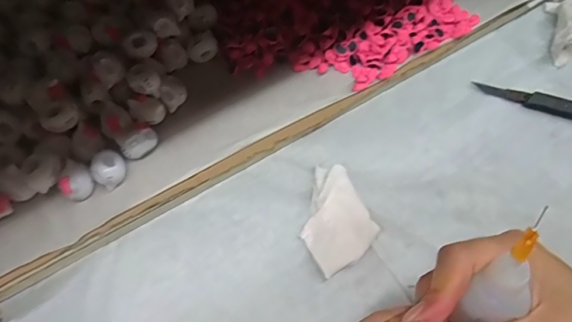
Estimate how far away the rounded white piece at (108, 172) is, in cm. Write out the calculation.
Opposite edges: (94, 156), (122, 181)
Real span ≈ 2.6 cm
Span in pixels = sqrt((122 - 94)^2 + (181 - 156)^2) = 38 px
Focal length ≈ 430 px
Depth = focal length * real span / span in pixels = 430 * 2.6 / 38 = 29.4 cm
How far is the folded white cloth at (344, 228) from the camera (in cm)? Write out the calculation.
Opposite edges: (315, 168), (364, 252)
Real span ≈ 6.8 cm
Span in pixels = sqrt((364 - 315)^2 + (252 - 168)^2) = 97 px
Depth = focal length * real span / span in pixels = 430 * 6.8 / 97 = 30.1 cm
